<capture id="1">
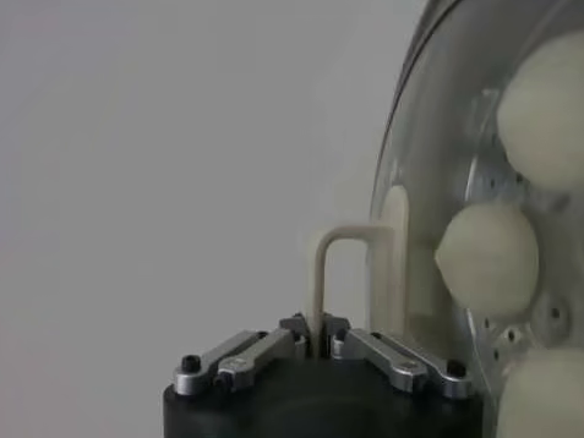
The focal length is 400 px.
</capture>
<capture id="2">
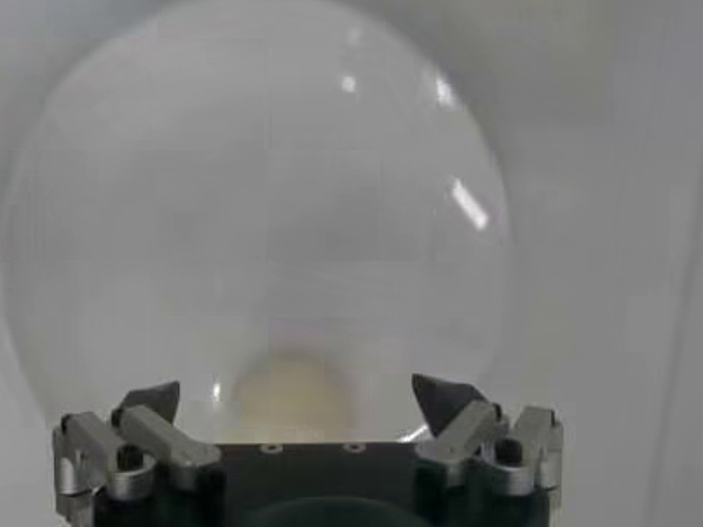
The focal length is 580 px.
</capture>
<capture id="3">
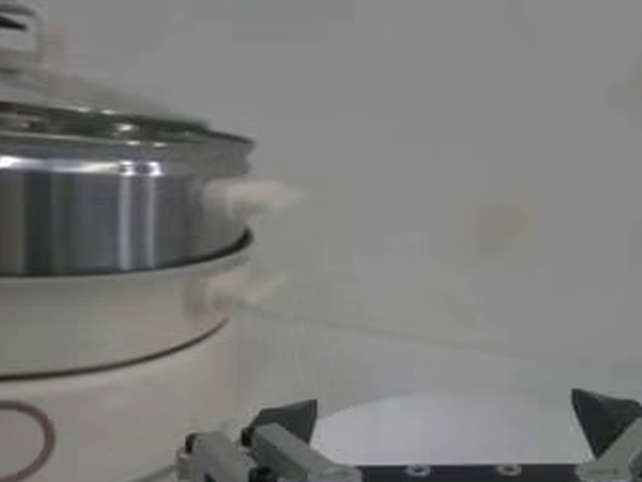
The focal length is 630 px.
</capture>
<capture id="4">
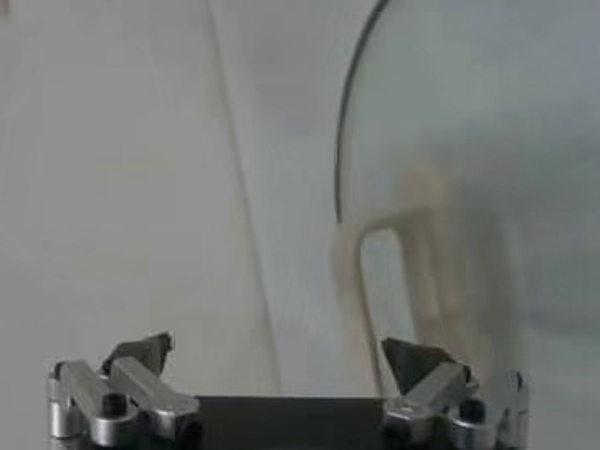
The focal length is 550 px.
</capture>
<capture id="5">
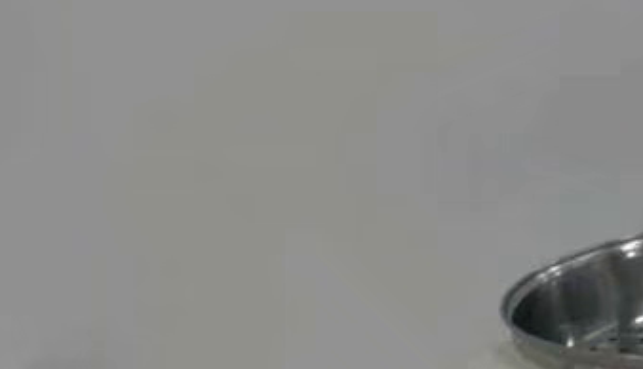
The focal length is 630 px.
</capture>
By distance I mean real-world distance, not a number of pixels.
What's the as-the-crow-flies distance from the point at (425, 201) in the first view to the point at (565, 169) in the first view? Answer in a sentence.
The Euclidean distance from the point at (425, 201) in the first view to the point at (565, 169) in the first view measures 12.4 cm.
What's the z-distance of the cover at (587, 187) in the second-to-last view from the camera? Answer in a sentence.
From the lens, the cover at (587, 187) in the second-to-last view is about 19.3 cm away.
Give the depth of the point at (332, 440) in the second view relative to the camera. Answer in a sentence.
Seen from the camera, the point at (332, 440) in the second view lies at a depth of 38.7 cm.
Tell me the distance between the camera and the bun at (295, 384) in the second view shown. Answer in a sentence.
The range from the camera to the bun at (295, 384) in the second view shown is 37.2 cm.
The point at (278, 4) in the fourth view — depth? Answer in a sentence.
In camera coordinates, the point at (278, 4) in the fourth view has a depth of 38.8 cm.
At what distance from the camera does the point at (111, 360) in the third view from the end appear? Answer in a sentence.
The camera is separated from the point at (111, 360) in the third view from the end by 39.2 cm.
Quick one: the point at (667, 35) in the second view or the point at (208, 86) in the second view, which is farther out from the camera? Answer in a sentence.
Comparing the point at (208, 86) in the second view with the point at (667, 35) in the second view, the object at greater depth is the point at (667, 35) in the second view.
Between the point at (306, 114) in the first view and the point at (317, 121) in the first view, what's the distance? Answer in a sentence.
From the point at (306, 114) in the first view to the point at (317, 121) in the first view it is 1.5 cm.
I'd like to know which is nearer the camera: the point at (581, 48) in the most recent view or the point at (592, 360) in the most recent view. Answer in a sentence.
Between the point at (581, 48) in the most recent view and the point at (592, 360) in the most recent view, the one closer to the camera is the point at (592, 360) in the most recent view.
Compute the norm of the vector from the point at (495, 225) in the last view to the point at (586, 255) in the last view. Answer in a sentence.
A string stretched from the point at (495, 225) in the last view to the point at (586, 255) in the last view would measure 15.5 cm.
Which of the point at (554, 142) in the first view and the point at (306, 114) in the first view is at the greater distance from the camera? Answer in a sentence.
Of the point at (554, 142) in the first view and the point at (306, 114) in the first view, the one sitting further away is the point at (306, 114) in the first view.
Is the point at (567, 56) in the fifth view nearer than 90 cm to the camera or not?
Yep.
